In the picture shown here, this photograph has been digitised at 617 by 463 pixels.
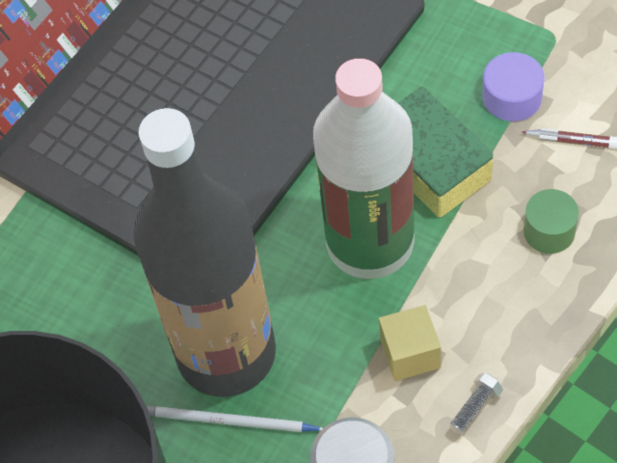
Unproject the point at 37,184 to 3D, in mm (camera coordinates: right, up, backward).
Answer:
(-217, 37, -1202)

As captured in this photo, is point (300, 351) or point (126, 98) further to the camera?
point (126, 98)

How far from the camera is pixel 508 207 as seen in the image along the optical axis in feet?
3.861

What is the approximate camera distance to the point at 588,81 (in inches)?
48.43

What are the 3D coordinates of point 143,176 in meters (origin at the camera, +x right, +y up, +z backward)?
(-0.132, 0.044, -1.198)

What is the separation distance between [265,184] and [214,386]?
0.178 metres

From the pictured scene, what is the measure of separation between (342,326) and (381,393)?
0.061 metres

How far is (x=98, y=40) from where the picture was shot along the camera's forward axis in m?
1.268

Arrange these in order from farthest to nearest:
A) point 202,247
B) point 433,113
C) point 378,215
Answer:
point 433,113
point 378,215
point 202,247

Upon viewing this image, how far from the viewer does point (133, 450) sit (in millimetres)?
1093

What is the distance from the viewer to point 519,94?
1.191 meters

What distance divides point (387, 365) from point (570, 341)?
0.450ft

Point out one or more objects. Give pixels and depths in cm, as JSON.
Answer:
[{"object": "bottle", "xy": [201, 265], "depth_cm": 94.6}, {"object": "block", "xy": [410, 342], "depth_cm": 108.4}]

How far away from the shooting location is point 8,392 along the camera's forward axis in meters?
1.090

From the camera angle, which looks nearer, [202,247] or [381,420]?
[202,247]

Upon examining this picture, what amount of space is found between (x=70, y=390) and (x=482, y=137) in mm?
384

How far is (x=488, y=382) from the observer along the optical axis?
3.560 feet

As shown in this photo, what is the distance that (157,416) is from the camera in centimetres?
110.4
